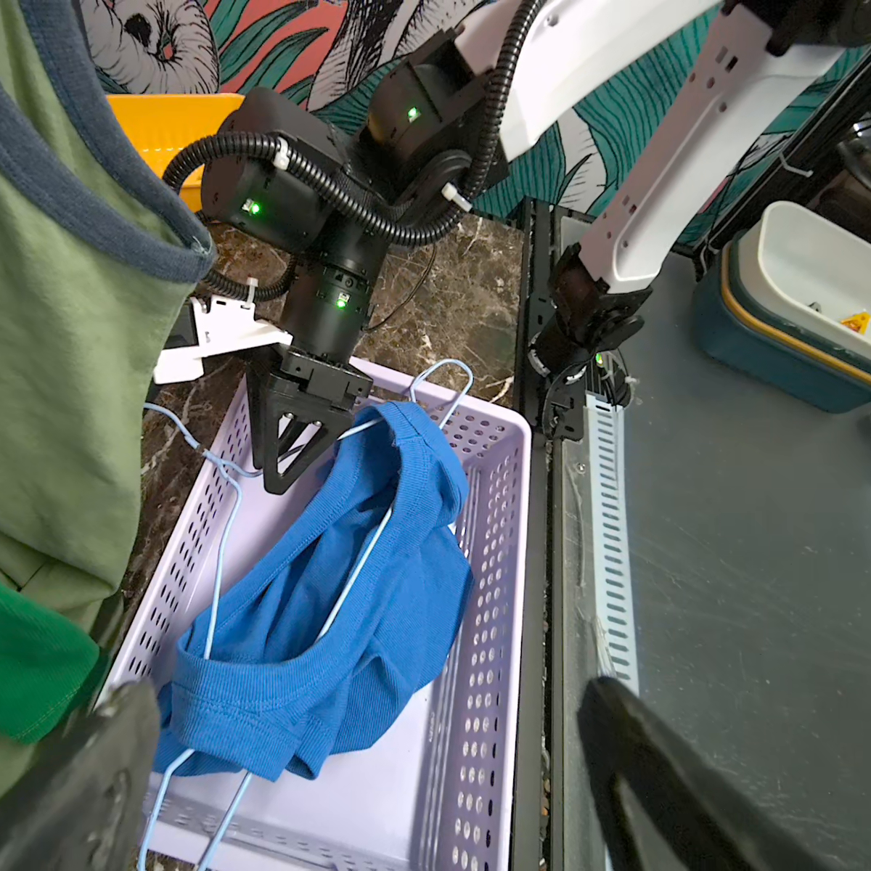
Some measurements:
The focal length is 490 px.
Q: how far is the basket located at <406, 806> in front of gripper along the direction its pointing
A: About 5.4 in.
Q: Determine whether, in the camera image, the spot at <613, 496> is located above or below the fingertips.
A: Above.
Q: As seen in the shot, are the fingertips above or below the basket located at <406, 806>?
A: Above.
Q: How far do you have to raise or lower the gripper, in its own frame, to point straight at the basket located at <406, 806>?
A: Down 12.1 in.
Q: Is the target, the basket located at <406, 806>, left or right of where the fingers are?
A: Right.
